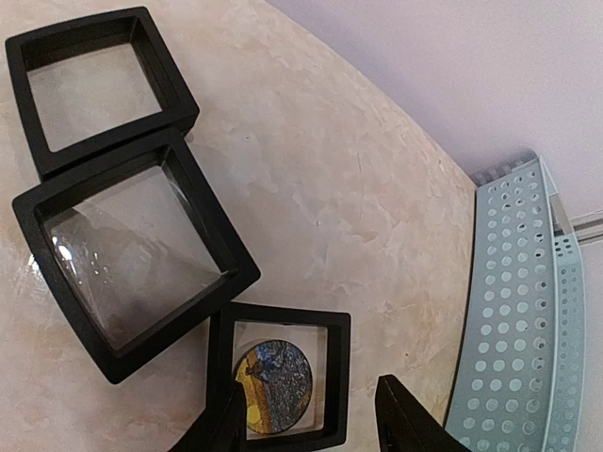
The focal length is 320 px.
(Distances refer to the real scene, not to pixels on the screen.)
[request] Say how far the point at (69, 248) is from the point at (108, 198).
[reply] About 2.5 cm, straight-line.
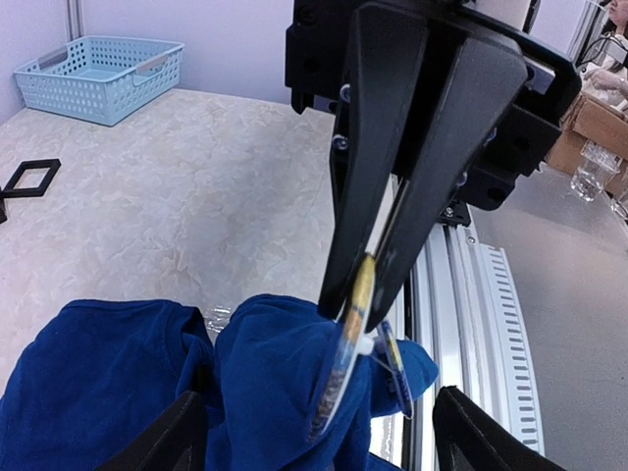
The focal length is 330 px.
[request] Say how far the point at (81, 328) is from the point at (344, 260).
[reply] About 26.1 cm, straight-line.
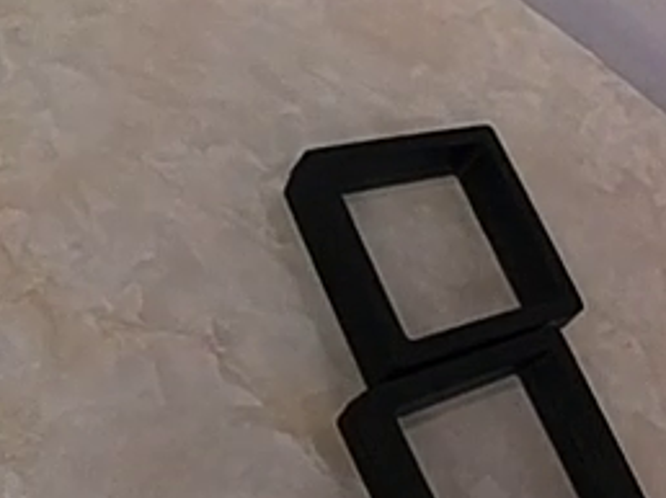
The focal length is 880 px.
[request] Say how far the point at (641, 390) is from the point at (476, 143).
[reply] About 9.9 cm, straight-line.
